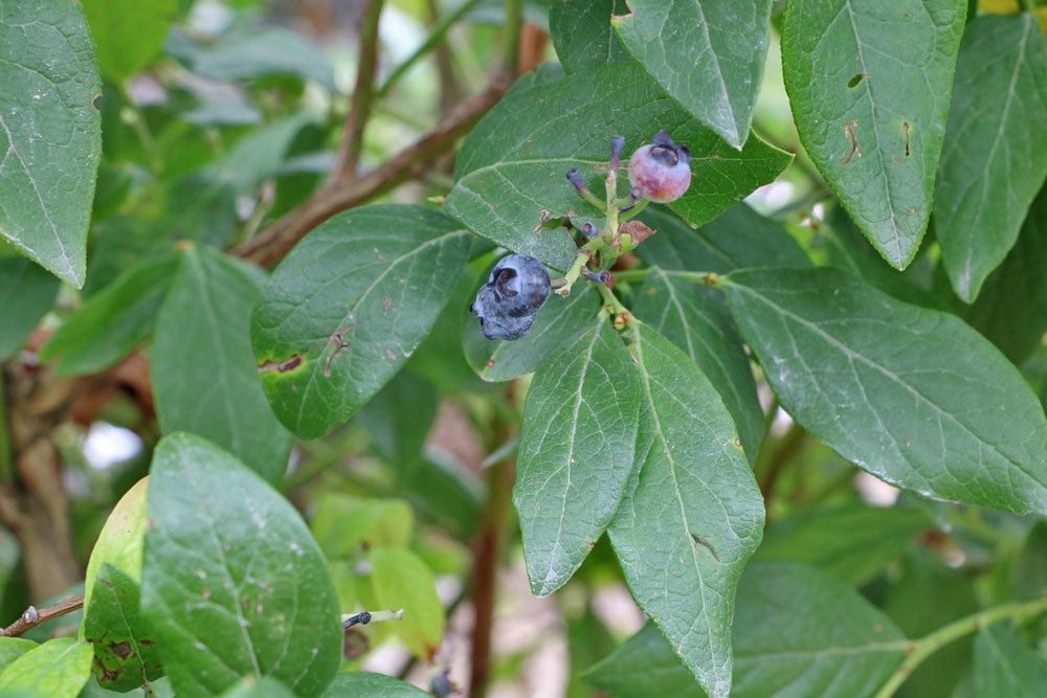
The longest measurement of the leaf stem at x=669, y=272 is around 0.017 m.
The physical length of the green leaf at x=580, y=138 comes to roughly 0.048 m.
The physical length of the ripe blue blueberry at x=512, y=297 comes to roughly 0.013 m.
